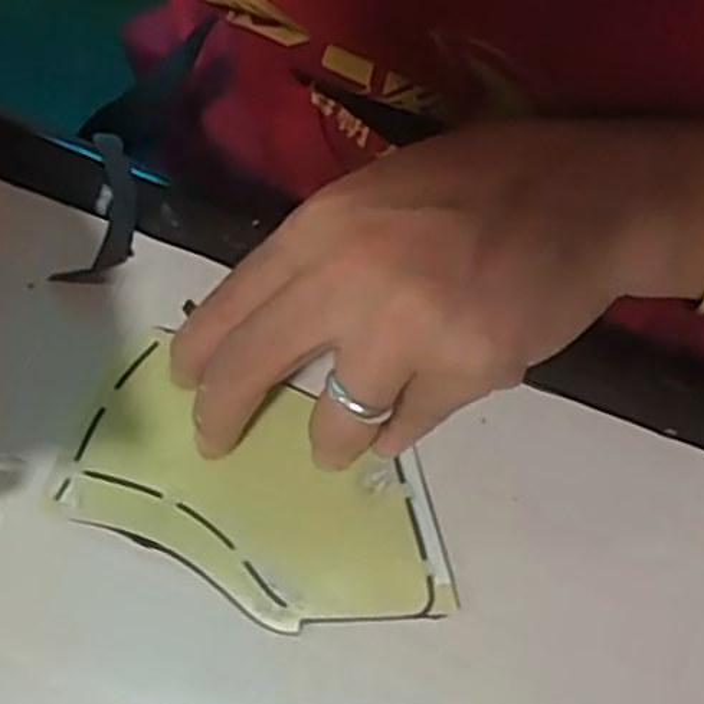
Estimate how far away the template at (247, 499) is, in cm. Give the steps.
Opposite edges: (93, 403), (457, 603)
Real span ~ 13.6 cm
Span in pixels = sqrt((457 - 93)**2 + (603 - 403)**2) = 415 px
Focal length ~ 920 px
Depth = focal length * real span / span in pixels = 920 * 13.6 / 415 = 30.1 cm
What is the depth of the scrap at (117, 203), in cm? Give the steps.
Opposite edges: (118, 137), (73, 282)
Real span ~ 5.5 cm
Span in pixels = sqrt((118 - 73)**2 + (282 - 137)**2) = 152 px
Depth = focal length * real span / span in pixels = 920 * 5.5 / 152 = 33.3 cm
